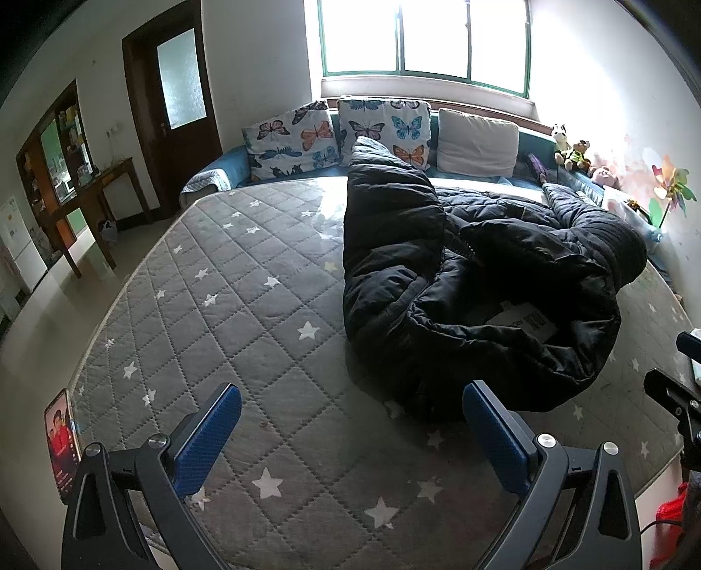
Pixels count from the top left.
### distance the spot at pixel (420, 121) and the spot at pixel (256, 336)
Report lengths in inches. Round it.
73 inches

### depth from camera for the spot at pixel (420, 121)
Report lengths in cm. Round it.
149 centimetres

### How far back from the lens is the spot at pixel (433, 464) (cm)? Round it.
19 centimetres

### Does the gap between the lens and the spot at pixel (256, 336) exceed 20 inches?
no

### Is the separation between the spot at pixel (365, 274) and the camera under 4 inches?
no

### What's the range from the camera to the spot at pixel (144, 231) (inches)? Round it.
88 inches

